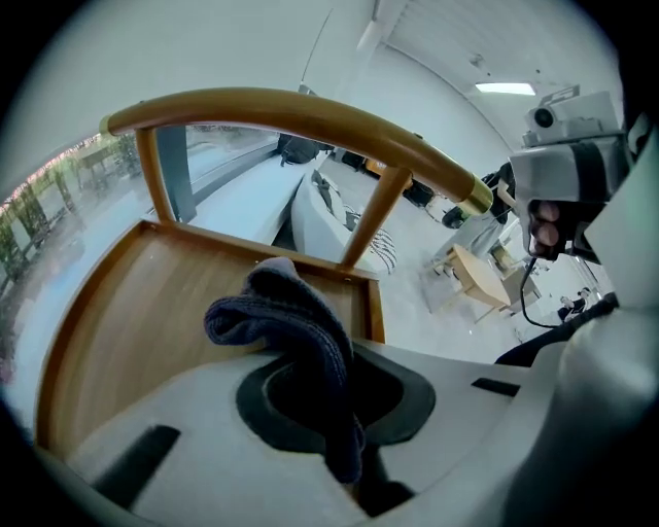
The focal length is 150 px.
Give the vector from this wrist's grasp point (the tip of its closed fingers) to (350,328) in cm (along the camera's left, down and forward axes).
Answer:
(-1.1, 0.7, 2.1)

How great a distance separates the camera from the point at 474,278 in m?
0.887

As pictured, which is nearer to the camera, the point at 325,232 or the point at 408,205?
the point at 325,232

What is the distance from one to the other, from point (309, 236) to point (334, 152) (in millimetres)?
2849

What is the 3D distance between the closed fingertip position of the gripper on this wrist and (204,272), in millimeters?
134

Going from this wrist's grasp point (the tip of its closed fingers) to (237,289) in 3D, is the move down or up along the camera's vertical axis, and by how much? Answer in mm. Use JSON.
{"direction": "up", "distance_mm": 28}

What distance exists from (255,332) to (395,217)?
231.3cm

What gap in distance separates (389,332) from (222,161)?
144.1 cm

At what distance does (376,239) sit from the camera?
1132 mm

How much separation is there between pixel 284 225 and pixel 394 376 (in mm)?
1116

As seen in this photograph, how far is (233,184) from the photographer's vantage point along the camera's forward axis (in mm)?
650

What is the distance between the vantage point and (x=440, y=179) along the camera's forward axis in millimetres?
88

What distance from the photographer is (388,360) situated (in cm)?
6.9

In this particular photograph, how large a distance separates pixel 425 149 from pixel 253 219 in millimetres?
622

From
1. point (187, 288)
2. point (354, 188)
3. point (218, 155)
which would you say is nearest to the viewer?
point (187, 288)

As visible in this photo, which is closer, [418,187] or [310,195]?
[310,195]

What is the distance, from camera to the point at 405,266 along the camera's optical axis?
1446 millimetres

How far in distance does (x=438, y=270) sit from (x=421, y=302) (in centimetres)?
55.7

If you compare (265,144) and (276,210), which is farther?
(265,144)

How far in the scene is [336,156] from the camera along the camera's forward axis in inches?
109.90

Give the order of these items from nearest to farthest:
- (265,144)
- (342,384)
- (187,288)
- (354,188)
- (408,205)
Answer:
(342,384)
(187,288)
(265,144)
(354,188)
(408,205)

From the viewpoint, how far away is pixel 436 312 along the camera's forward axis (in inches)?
47.21

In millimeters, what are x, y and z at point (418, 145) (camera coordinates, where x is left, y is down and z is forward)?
(-57, -74, 78)

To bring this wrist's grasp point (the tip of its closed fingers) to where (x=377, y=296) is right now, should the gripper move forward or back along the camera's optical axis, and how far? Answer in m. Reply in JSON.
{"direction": "forward", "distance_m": 0.034}

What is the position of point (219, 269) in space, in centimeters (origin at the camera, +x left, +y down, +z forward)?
(10.5, 0.8, 13.1)

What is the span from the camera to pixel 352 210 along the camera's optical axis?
128.0 centimetres

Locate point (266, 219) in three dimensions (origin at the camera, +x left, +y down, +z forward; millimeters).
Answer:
(260, -170, 602)
